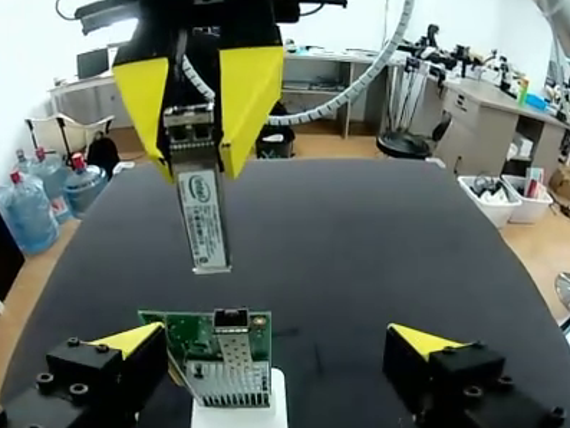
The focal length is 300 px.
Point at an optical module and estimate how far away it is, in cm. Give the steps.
Pixel: (203, 220)
Edge pixels: (177, 192), (222, 187)
Size in pixels = sqrt((222 - 177)^2 + (192 - 187)^2) = 45 px
Real size ≈ 1.7 cm
Distance from the camera = focal length * real size / size in pixels = 300 * 1.7 / 45 = 11.3 cm
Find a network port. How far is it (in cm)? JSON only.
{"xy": [233, 322], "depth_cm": 13.1}
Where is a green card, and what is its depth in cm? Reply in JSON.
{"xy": [177, 329], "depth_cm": 14.2}
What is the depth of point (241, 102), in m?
0.110
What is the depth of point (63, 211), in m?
1.565
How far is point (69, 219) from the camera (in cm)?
160.2
